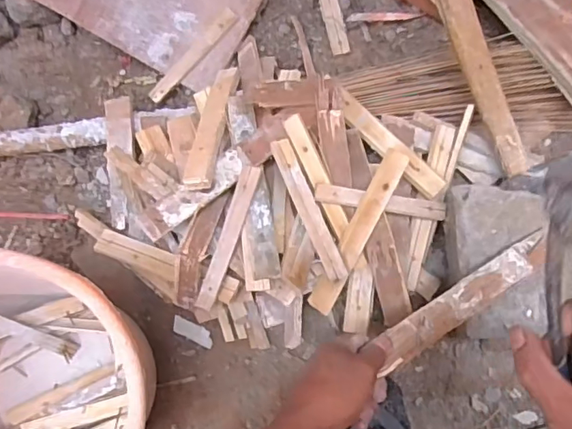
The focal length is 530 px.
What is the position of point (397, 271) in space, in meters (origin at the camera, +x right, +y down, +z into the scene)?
(0.124, 0.066, 0.592)

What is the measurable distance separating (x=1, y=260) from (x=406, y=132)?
461mm

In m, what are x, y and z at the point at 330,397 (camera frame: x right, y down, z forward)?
(0.035, 0.148, 0.413)

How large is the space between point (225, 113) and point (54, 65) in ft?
1.160

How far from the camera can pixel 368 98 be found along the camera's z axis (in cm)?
66.8

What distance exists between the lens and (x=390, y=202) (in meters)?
0.609

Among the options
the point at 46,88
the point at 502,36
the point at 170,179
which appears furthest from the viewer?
the point at 46,88

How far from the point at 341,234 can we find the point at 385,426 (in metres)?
0.225

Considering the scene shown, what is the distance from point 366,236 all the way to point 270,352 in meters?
0.189

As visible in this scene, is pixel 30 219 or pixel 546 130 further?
pixel 30 219

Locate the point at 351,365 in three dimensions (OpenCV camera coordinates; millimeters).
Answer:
(55, 130, 441)

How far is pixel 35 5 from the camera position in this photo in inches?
29.54

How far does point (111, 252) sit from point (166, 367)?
159mm

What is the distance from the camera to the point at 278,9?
0.767m

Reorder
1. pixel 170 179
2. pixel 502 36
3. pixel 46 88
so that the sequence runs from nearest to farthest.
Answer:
1. pixel 170 179
2. pixel 502 36
3. pixel 46 88

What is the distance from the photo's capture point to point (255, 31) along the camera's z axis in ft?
2.504

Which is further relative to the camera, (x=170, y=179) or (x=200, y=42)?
(x=200, y=42)

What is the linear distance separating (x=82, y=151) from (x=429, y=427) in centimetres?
59.5

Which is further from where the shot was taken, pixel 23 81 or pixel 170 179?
pixel 23 81

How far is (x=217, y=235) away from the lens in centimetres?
56.8

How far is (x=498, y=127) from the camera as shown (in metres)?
0.609

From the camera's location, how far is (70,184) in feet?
2.423

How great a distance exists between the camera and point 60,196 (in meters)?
0.739
